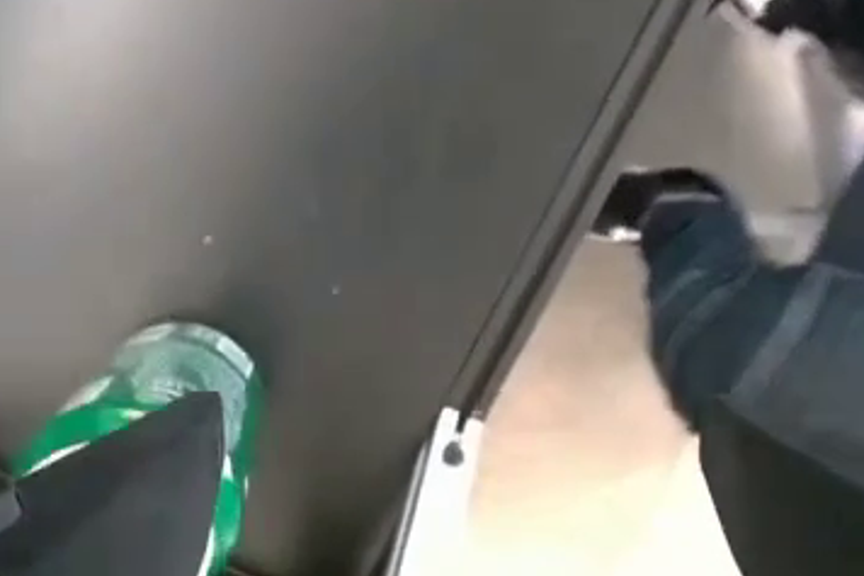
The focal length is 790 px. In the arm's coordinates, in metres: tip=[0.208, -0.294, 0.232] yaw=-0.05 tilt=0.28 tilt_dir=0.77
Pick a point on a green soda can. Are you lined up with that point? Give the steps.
Green soda can: at (178, 358)
Going straight down, the gripper lands at: (310, 259)
Gap right in the picture ≈ -0.054 m
Gap up in the picture ≈ -0.034 m
Picture right, in the arm's axes = (cos(yaw), sin(yaw)) = (cos(-0.05), sin(-0.05)) = (0.999, -0.050)
Picture up, in the arm's axes = (-sin(yaw), cos(yaw)) = (0.050, 0.999)
Move = gap right × picture right + gap up × picture up = -0.054 × (0.999, -0.050) + (-0.034) × (0.050, 0.999) = (-0.056, -0.031) m
Target = tip + move = (0.208, -0.294) + (-0.056, -0.031) = (0.152, -0.325) m
Distance to move = √((-0.056)² + (-0.031)²) = 0.064 m
Lined up (within 0.02 m)? 0.064 ≥ 0.02, so no
